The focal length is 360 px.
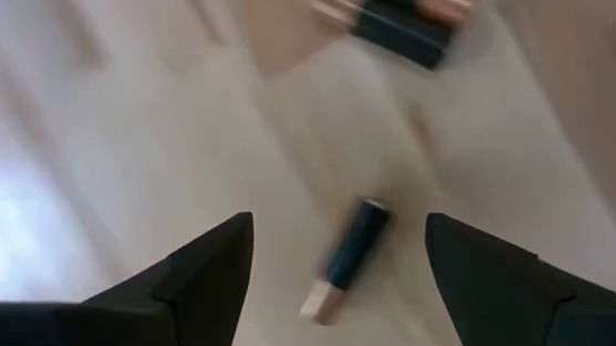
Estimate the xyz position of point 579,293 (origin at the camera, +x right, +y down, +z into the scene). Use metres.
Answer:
(0.047, 0.021, 0.061)

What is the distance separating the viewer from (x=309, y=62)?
132 mm

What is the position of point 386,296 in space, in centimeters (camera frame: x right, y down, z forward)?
(3.0, 4.7, 13.7)

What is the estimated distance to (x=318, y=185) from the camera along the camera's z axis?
137 millimetres

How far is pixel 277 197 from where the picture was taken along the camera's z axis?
14.1 centimetres

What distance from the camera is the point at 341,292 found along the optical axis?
140mm

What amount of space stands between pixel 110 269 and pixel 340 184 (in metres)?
0.112

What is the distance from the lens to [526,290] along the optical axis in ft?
0.212

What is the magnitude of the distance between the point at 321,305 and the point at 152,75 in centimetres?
11.5

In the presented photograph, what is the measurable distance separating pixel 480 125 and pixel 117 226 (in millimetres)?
153

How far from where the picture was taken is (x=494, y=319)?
7.4 centimetres

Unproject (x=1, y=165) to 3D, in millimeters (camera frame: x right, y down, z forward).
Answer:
(-143, -4, 168)

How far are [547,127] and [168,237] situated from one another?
15.0 cm

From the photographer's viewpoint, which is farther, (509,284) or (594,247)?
(594,247)

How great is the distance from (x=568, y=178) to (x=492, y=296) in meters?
0.070

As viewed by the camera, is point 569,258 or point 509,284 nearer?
point 509,284

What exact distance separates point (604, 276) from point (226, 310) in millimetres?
125

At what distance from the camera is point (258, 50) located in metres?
0.136

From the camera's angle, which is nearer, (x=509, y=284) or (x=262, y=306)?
(x=509, y=284)

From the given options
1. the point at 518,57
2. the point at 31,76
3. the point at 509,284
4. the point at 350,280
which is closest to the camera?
the point at 509,284

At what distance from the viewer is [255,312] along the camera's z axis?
150 millimetres

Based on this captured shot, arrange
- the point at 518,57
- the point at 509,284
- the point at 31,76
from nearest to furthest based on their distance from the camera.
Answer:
the point at 509,284 → the point at 518,57 → the point at 31,76

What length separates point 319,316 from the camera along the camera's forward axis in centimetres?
14.4
